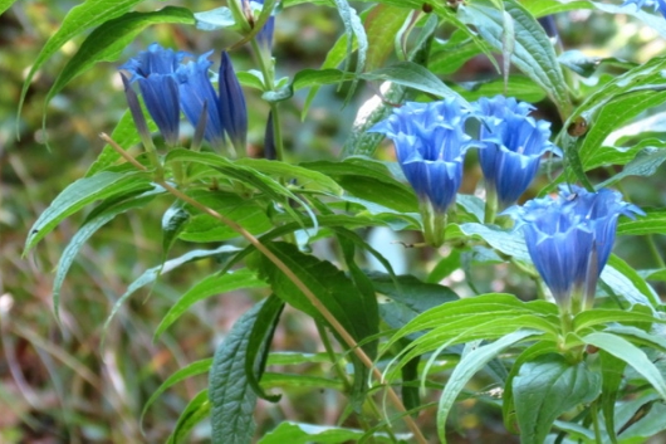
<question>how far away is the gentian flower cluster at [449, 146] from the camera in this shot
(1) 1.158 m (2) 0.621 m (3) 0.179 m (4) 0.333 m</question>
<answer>(2) 0.621 m</answer>
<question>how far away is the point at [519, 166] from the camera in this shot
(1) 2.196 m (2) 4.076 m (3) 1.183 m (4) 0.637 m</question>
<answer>(4) 0.637 m</answer>
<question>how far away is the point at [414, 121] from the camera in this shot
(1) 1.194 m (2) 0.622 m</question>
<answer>(2) 0.622 m</answer>
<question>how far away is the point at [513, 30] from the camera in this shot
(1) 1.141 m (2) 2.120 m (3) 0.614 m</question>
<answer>(3) 0.614 m</answer>
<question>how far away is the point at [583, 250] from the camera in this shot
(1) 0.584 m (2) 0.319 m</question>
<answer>(1) 0.584 m</answer>
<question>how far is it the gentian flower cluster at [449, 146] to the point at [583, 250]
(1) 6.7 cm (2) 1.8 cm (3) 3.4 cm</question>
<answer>(1) 6.7 cm</answer>
